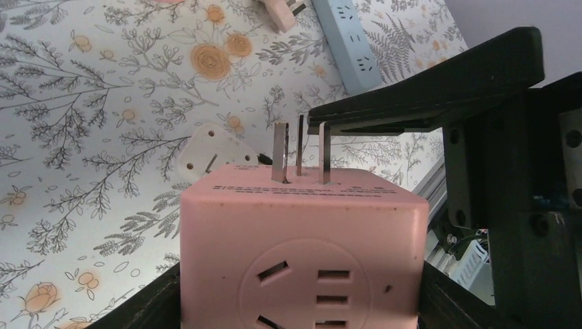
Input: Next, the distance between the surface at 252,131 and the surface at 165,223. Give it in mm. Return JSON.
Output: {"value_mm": 120}
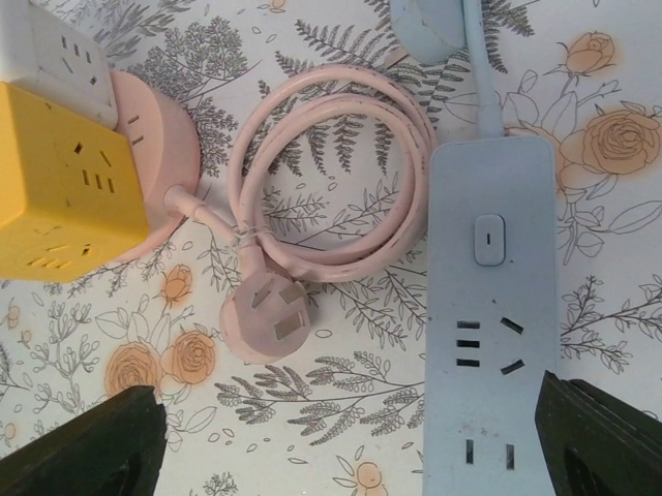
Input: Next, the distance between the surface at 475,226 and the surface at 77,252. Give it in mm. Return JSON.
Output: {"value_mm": 168}
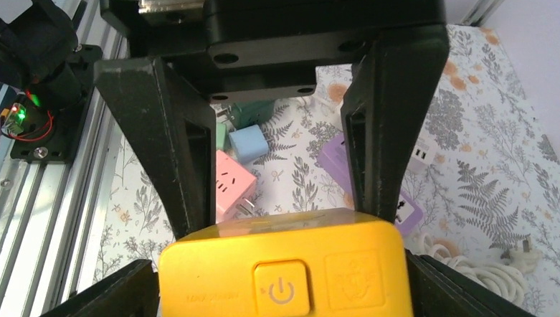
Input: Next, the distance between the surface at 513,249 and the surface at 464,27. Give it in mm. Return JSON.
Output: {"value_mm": 469}
